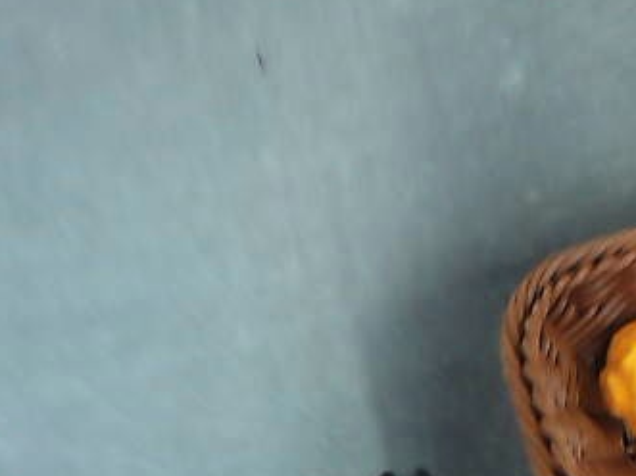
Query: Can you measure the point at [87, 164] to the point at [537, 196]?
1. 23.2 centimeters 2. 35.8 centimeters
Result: 1. 23.2 centimeters
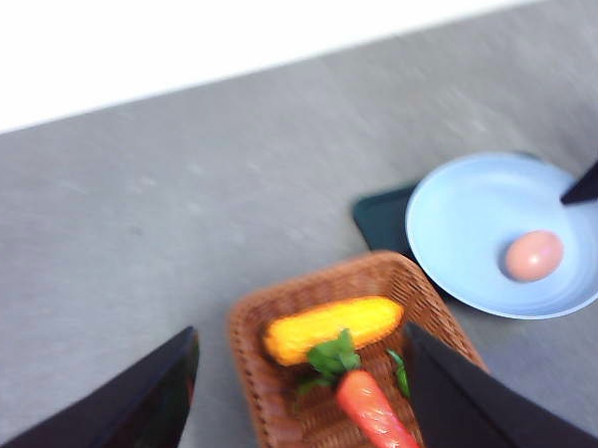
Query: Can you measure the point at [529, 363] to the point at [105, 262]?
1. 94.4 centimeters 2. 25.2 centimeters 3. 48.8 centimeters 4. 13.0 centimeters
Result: 3. 48.8 centimeters
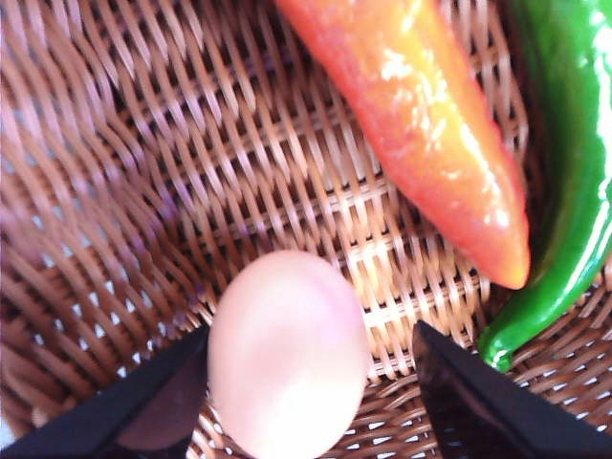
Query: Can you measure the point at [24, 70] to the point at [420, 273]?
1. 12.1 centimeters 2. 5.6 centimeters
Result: 1. 12.1 centimeters
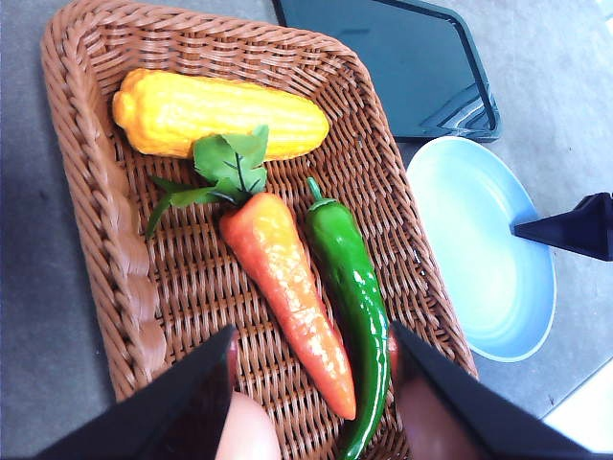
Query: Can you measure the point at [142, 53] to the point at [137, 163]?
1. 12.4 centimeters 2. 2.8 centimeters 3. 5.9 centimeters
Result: 3. 5.9 centimeters
